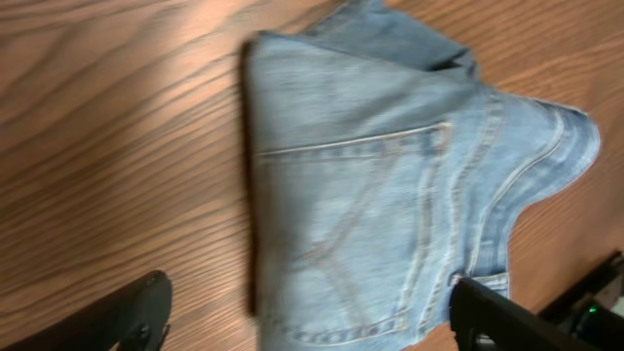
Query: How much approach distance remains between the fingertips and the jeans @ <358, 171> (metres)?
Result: That'd be 0.10 metres.
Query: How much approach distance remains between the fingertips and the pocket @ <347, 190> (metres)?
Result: That'd be 0.10 metres.
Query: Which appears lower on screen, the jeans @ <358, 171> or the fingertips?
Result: The fingertips are lower in the photo.
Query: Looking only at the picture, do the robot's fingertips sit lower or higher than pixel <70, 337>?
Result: In the picture, the robot's fingertips appear higher than pixel <70, 337>.
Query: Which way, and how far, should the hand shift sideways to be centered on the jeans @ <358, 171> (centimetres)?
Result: From here, 3 centimetres to the right.
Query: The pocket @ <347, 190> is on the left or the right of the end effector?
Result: That's right.
